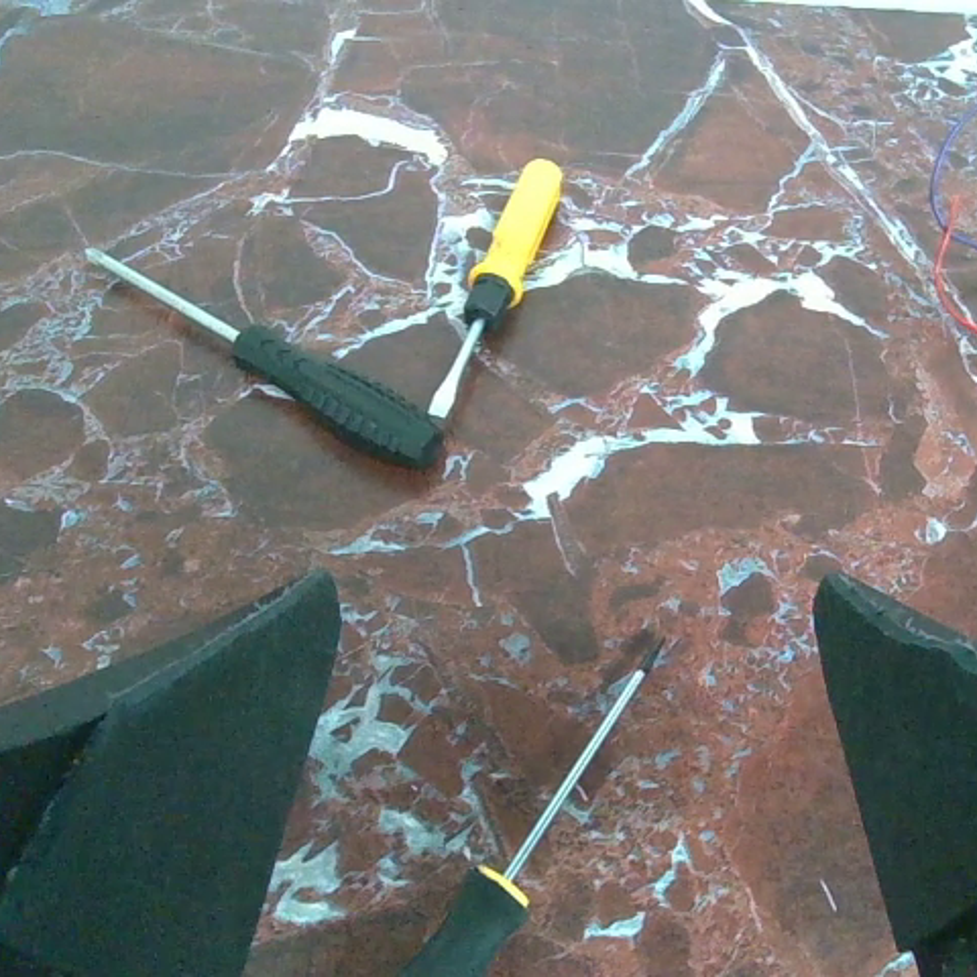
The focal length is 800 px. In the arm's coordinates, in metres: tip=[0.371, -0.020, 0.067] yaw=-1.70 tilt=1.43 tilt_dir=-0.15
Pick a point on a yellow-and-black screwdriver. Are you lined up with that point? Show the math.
Yellow-and-black screwdriver: pixel (487, 910)
Going straight down, the gripper lands at: (521, 702)
Offset right in the image ≈ -0.007 m
Offset up in the image ≈ -0.050 m
Image right, in the arm's axes = (cos(yaw), sin(yaw)) = (cos(-1.70), sin(-1.70)) = (-0.129, -0.992)
Image up, in the arm's axes = (-sin(yaw), cos(yaw)) = (0.992, -0.129)
Move = offset right * image right + offset up * image up = -0.007 * (-0.129, -0.992) + (-0.050) * (0.992, -0.129) = (-0.049, 0.013) m
Goal = tip + move = (0.371, -0.020) + (-0.049, 0.013) = (0.322, -0.007) m
Length of the move = sqrt((-0.049)^2 + 0.013^2) = 0.051 m
Lined up (within 0.02 m)? 0.051 >= 0.02, so no
